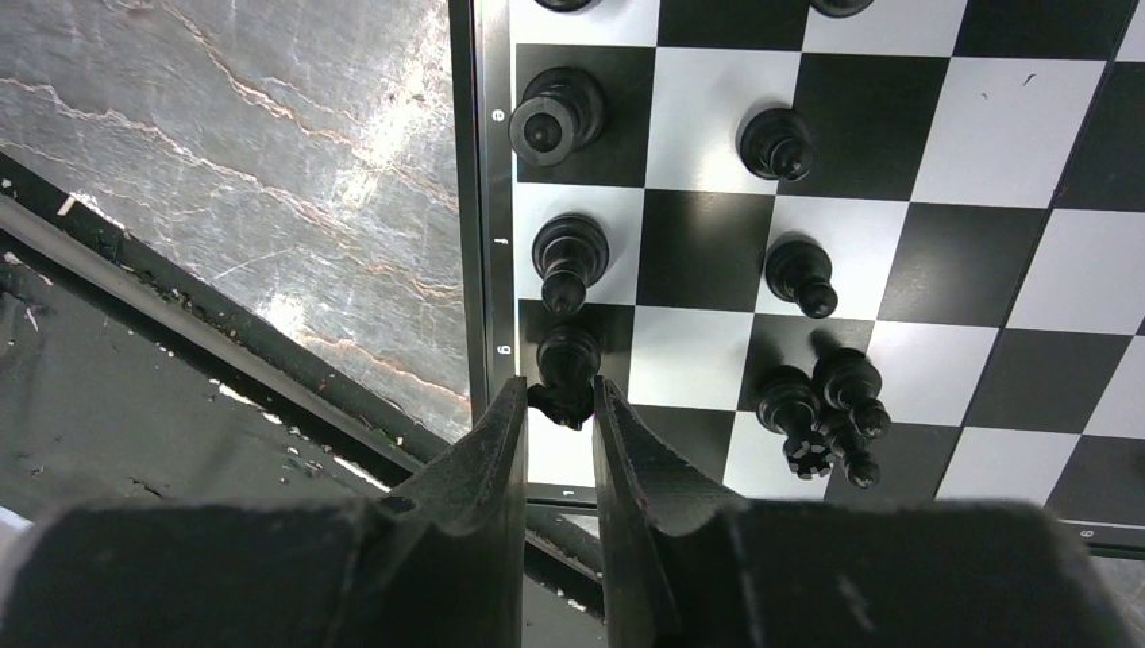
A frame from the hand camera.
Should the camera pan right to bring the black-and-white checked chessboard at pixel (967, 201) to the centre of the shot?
yes
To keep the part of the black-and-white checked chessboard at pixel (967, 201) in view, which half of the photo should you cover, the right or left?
left
